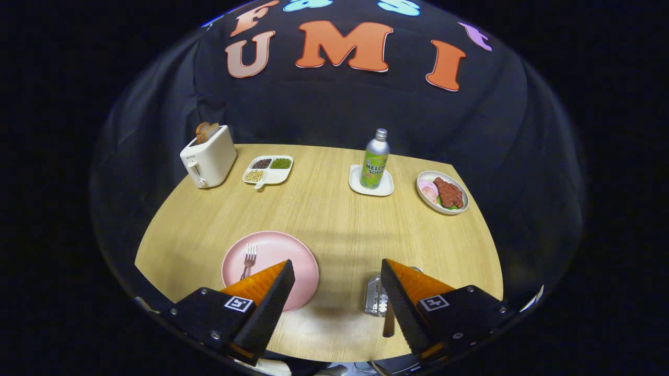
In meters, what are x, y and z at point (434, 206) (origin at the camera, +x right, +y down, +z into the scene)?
(0.271, 0.035, 0.428)

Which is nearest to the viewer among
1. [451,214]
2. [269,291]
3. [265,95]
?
[269,291]

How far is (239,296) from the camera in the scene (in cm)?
7.3

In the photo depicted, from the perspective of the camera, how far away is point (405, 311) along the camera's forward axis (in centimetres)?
7.1

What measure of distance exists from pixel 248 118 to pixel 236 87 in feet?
0.69

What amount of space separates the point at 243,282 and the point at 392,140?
75.6cm

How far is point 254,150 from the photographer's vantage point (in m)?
0.62

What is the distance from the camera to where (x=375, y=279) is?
0.27 metres

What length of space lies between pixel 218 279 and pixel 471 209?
74.4 centimetres

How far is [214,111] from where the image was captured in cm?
63.7

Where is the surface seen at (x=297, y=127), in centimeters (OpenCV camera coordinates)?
(-18.3, -35.2, 69.9)

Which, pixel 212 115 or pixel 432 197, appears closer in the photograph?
pixel 432 197

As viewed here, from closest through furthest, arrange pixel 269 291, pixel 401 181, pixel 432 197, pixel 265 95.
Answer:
pixel 269 291, pixel 432 197, pixel 401 181, pixel 265 95

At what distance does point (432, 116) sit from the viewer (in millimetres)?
563

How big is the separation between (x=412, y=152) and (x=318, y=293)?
0.74 m

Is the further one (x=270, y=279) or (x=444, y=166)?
(x=444, y=166)

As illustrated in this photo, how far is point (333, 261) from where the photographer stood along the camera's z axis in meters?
0.33

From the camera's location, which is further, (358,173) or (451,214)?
(358,173)

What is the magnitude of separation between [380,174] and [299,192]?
0.751ft

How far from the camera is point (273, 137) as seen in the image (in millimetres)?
755

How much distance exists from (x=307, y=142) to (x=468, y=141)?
2.556ft

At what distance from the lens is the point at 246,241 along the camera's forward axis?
1.030ft

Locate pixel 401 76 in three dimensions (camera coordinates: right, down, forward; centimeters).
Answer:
(23.6, -50.7, 45.1)
